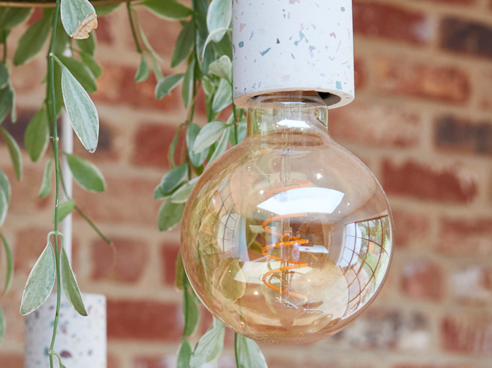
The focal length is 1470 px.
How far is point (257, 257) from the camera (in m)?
0.68
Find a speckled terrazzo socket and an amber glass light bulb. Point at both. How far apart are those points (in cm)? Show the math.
Speckled terrazzo socket: pixel (291, 1), depth: about 69.7 cm
Amber glass light bulb: pixel (287, 228), depth: about 66.9 cm
Gap across the image: about 11.0 cm
Depth gap = 69.7 - 66.9 = 2.8 cm
Distance = sqrt(gap across the image^2 + depth gap^2) = sqrt(11.0^2 + 2.8^2) = 11.4 cm
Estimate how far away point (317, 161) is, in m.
0.68
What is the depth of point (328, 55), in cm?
69.4
